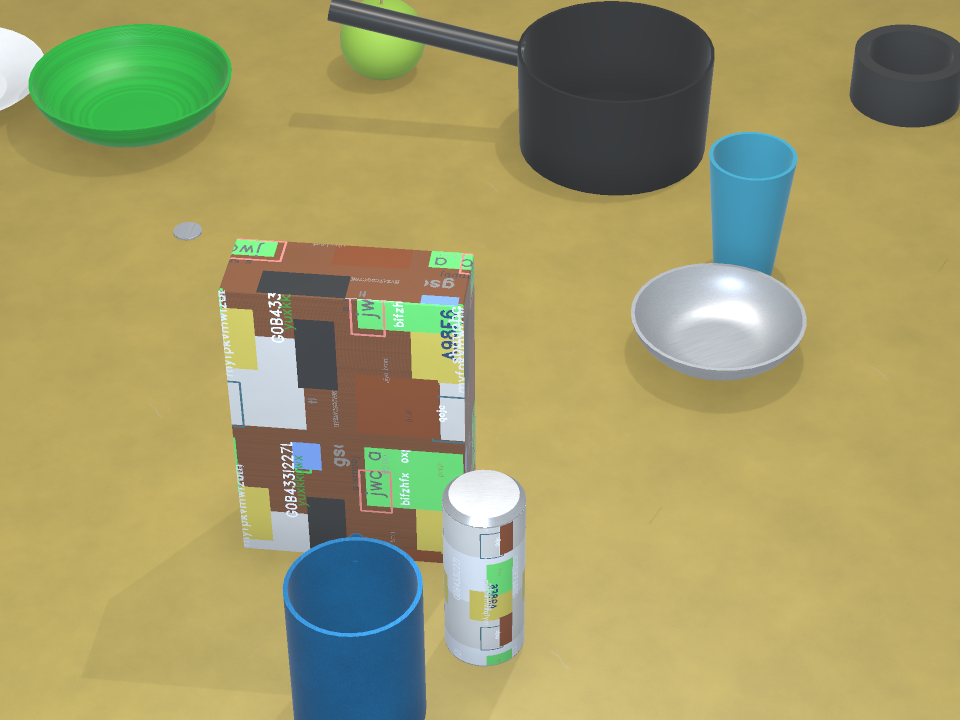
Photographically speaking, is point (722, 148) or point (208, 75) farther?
point (208, 75)

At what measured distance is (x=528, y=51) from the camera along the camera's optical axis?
186.8 cm

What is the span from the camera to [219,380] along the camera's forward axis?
163.5 cm

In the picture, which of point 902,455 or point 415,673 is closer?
point 415,673

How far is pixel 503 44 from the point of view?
183.8 centimetres

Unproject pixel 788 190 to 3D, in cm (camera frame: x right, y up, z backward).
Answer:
(24.3, 13.4, -167.6)

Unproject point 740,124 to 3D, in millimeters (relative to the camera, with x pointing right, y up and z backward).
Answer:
(235, 212, -1913)

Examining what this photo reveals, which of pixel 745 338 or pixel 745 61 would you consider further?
pixel 745 61

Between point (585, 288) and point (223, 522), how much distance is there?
384 millimetres

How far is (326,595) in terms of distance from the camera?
53.47 inches

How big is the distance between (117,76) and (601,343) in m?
0.576

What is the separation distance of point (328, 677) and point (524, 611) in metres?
0.161

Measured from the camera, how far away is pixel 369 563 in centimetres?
134.7

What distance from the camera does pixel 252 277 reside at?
135.9 centimetres

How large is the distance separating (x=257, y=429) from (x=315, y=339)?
0.092 m

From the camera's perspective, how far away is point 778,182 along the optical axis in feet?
5.433

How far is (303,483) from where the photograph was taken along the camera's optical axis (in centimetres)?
144.5
